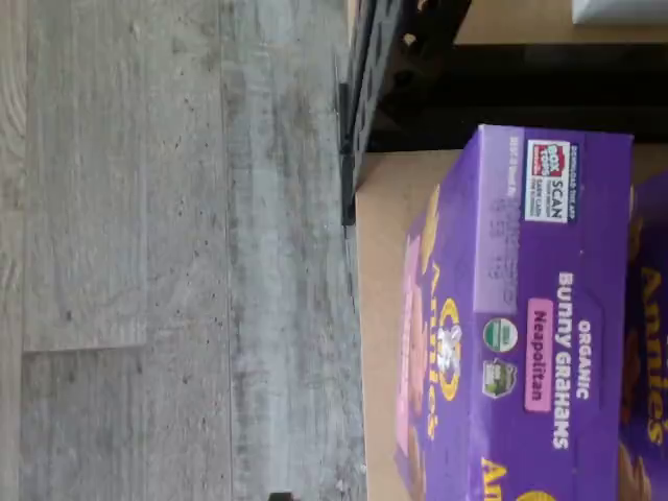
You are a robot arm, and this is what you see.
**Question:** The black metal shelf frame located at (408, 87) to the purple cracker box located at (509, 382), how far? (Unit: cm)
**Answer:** 18.4

